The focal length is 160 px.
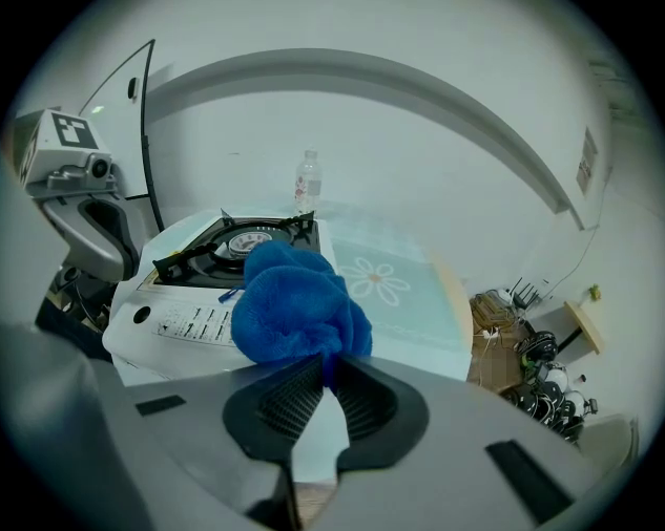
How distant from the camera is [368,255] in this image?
41.7cm

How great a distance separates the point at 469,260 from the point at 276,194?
4.811 feet

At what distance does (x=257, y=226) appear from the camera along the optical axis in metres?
0.27

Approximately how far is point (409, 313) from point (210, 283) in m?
0.31

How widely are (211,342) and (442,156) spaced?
112.4 centimetres

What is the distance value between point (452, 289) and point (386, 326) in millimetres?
251

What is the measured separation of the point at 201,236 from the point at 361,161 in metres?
0.80

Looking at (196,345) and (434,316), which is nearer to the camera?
(196,345)

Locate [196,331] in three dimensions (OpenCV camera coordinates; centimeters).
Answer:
(-11.5, 5.5, 10.4)

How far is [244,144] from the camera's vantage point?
67.3 centimetres

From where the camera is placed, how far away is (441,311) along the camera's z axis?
11.16 inches

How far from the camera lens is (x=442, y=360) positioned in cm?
19.6

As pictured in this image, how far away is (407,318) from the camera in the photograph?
0.26 meters

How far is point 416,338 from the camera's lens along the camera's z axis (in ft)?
0.75

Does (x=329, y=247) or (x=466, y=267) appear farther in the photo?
(x=466, y=267)

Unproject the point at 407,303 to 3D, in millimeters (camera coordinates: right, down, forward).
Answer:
(147, 75, 290)

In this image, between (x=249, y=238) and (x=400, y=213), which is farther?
(x=400, y=213)

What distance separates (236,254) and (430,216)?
1.04 m

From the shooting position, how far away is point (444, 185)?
76.0 cm

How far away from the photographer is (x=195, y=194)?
800 mm

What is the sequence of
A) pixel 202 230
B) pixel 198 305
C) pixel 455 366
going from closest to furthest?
1. pixel 198 305
2. pixel 455 366
3. pixel 202 230

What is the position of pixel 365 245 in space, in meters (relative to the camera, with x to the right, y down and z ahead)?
(0.097, -0.061, 0.465)

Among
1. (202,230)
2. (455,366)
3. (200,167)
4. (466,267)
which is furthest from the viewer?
(466,267)
